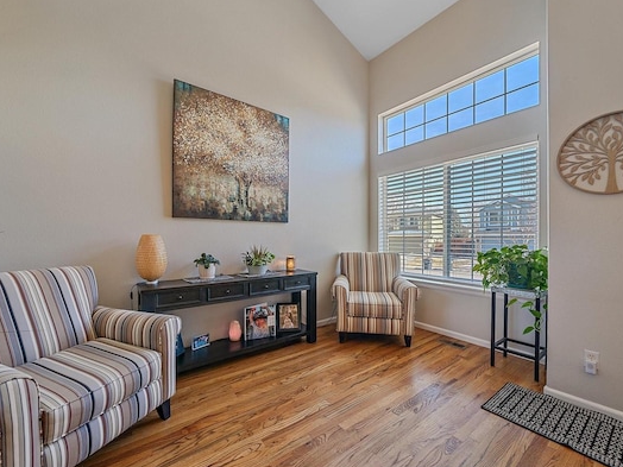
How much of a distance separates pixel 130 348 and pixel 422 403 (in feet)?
5.97

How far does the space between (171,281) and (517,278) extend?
2.82m

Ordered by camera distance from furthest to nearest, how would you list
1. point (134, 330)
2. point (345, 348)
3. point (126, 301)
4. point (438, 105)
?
point (438, 105)
point (345, 348)
point (126, 301)
point (134, 330)

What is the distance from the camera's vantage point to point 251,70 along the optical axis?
2892 millimetres

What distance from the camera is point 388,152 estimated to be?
374 cm

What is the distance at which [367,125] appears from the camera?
3976mm

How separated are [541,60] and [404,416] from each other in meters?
3.07

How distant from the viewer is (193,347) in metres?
2.42

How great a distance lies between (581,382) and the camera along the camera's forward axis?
1.78 meters

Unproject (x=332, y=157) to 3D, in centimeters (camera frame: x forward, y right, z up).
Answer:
(354, 26, 94)

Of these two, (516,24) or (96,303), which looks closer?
(96,303)

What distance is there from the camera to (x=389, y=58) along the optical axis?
12.2 feet

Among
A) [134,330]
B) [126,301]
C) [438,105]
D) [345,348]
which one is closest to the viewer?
[134,330]

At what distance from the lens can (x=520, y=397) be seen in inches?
73.6

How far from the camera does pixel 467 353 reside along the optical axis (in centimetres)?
259

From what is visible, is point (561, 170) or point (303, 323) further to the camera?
point (303, 323)

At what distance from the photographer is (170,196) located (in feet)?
7.96

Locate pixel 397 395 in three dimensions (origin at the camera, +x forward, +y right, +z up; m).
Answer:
(1.91, 0.59, -1.12)

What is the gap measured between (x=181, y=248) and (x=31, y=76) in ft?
4.92

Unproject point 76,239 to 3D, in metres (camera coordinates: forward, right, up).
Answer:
(2.04, -1.69, -0.05)

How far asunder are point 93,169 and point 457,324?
3.59m

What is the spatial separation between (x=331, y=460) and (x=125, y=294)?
1905 mm

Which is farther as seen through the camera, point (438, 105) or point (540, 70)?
point (438, 105)
